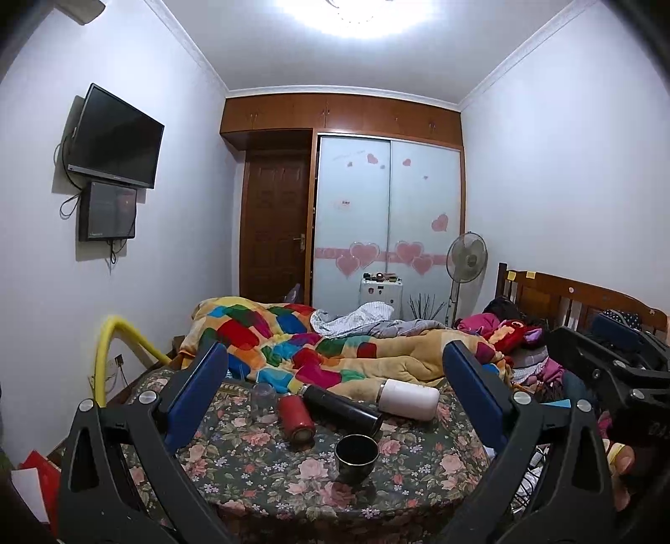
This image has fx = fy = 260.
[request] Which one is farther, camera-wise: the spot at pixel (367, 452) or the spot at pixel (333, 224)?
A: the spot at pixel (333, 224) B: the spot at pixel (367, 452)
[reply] A
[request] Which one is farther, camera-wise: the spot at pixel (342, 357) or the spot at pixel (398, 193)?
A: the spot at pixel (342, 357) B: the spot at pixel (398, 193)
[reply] B
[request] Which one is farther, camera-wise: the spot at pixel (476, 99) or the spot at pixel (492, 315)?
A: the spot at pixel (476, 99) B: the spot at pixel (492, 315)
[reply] A
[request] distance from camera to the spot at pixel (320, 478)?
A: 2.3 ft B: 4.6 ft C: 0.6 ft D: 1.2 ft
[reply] D
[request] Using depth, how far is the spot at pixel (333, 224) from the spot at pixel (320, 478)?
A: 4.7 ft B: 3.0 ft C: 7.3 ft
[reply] C
